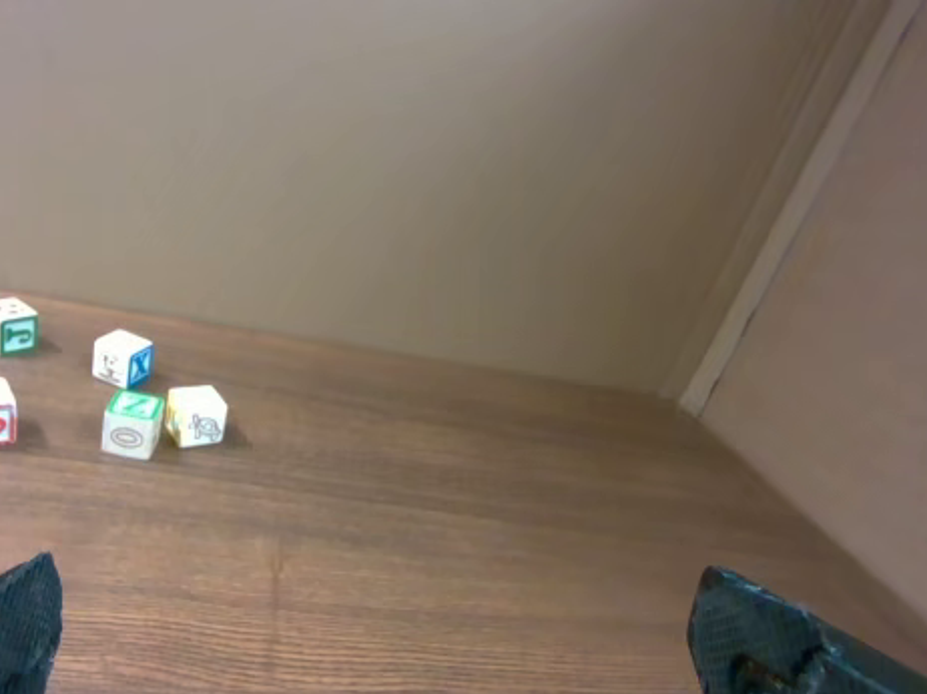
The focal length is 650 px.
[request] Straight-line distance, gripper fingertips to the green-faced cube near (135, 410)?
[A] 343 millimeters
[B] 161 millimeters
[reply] A
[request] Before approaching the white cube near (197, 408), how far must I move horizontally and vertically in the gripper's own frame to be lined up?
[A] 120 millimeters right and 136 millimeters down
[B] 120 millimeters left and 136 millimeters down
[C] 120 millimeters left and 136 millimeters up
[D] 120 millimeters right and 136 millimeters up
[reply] B
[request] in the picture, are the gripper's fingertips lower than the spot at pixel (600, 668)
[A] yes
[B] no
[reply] B
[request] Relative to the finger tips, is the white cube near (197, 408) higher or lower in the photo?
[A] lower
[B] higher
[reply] B
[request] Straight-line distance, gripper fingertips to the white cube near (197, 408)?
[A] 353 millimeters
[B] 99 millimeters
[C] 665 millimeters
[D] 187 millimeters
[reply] A
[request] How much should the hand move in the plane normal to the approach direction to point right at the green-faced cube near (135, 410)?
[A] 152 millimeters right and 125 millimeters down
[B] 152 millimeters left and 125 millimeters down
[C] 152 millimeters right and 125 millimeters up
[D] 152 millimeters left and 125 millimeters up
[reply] B
